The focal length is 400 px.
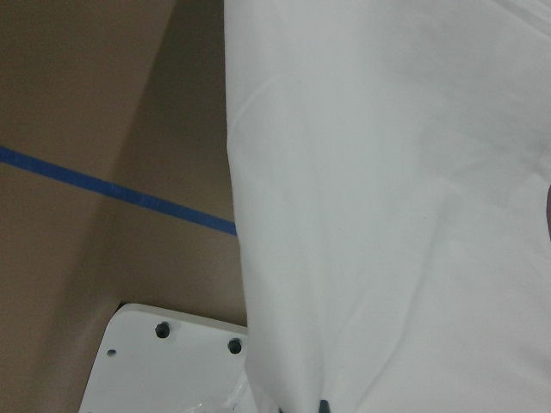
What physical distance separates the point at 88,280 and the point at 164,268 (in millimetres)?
54

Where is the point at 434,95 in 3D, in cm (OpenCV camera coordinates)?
(12.8, -9.2, 32.4)

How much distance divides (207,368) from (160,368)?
36 mm

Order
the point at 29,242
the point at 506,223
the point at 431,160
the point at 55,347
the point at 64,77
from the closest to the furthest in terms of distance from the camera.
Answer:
1. the point at 64,77
2. the point at 29,242
3. the point at 55,347
4. the point at 431,160
5. the point at 506,223

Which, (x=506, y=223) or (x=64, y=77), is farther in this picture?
(x=506, y=223)

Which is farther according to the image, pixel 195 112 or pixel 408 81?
pixel 408 81

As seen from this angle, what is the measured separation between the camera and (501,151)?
1.145ft

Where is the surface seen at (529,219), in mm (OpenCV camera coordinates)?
(229, 10, 361)

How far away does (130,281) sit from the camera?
0.985ft

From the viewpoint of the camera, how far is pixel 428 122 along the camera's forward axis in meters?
0.325

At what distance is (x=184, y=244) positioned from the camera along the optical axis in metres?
0.303

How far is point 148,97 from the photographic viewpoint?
0.891ft

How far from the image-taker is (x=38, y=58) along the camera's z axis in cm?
25.1

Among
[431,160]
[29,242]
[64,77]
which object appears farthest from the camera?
[431,160]

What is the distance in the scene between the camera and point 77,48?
0.255m

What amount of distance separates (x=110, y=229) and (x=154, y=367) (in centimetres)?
11.0

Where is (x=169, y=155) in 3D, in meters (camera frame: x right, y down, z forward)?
(-0.076, -0.038, 0.284)

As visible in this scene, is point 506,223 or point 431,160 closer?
point 431,160

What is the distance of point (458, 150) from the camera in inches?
13.31

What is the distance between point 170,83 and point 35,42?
83 millimetres

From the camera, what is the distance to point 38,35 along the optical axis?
24.8cm

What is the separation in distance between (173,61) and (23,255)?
6.68 inches

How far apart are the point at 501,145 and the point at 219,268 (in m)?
0.263
